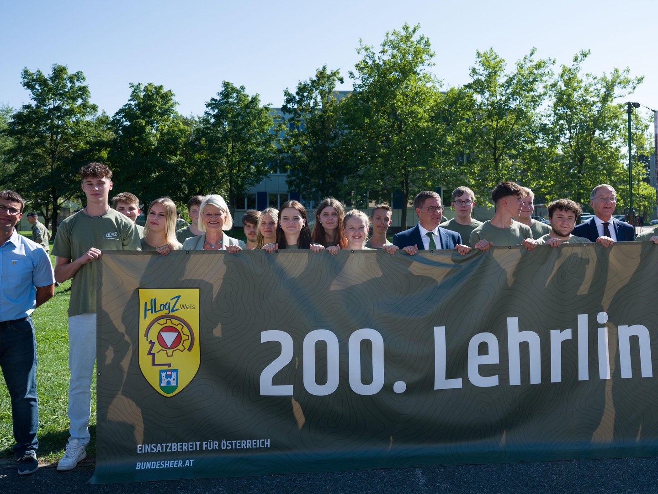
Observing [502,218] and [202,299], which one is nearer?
[202,299]

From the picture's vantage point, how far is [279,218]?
526cm

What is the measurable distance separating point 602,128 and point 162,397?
3440 cm

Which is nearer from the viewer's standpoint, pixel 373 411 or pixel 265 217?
pixel 373 411

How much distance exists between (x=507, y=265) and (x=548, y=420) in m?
1.20

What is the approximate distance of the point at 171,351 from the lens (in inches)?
169

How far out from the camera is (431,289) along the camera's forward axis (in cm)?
440

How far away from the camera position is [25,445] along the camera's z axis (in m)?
4.29

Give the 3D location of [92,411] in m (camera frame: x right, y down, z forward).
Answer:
(-2.18, 1.52, 5.58)

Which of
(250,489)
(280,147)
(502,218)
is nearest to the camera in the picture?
(250,489)

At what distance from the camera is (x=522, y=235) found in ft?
17.3

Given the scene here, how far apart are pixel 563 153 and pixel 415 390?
107ft

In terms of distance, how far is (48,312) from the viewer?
36.8 feet

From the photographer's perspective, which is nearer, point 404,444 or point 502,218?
point 404,444

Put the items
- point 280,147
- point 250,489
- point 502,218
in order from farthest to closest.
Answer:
point 280,147 > point 502,218 > point 250,489

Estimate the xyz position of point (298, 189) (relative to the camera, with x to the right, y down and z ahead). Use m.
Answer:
(-2.16, -4.08, 41.65)

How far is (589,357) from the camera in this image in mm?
4317

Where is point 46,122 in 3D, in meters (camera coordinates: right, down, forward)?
(-20.55, -9.11, 44.21)

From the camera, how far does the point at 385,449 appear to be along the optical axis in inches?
166

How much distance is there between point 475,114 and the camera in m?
34.9

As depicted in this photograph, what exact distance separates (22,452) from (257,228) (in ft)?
8.04

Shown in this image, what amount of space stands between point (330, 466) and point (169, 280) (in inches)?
69.7

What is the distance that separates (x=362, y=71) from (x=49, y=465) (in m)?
35.0
